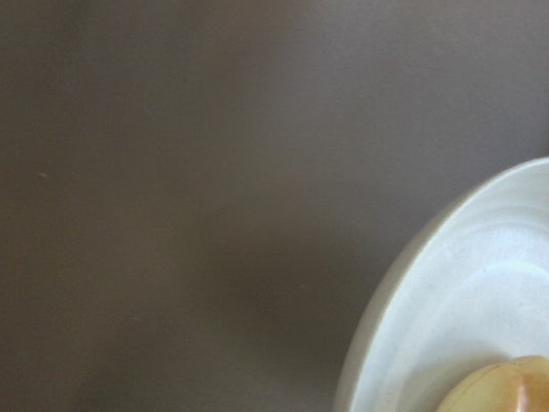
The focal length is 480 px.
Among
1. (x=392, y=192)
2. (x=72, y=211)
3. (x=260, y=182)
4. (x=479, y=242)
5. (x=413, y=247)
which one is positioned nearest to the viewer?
(x=413, y=247)

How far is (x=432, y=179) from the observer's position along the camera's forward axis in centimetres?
26.8

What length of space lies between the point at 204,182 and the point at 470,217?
0.398 feet

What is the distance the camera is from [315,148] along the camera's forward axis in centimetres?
24.6

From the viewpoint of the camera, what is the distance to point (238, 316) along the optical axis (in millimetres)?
243

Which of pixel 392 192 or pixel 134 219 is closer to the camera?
pixel 134 219

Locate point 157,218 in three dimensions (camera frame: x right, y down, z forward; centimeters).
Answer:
(-5.5, 0.6, 22.7)

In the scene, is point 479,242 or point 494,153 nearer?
point 479,242

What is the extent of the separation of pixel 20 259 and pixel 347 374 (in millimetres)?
153

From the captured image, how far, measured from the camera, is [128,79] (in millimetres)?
216

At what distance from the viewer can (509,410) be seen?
0.172m

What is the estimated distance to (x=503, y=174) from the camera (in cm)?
16.8

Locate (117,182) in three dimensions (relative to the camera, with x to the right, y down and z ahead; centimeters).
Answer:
(-7.1, -1.0, 22.0)

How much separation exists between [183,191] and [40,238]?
6.5 cm

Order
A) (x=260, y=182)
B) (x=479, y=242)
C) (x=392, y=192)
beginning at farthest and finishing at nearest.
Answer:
(x=392, y=192)
(x=260, y=182)
(x=479, y=242)

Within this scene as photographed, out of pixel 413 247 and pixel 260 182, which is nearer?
pixel 413 247

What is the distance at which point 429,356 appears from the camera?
18.0cm

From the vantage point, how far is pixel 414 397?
0.586 feet

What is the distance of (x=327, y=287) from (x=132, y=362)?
10.4 centimetres

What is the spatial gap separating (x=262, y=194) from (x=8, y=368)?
138 millimetres

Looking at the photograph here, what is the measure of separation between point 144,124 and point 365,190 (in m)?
0.117

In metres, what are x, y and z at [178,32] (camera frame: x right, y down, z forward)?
(-0.043, -0.078, 0.220)

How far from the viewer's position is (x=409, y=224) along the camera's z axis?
0.874ft
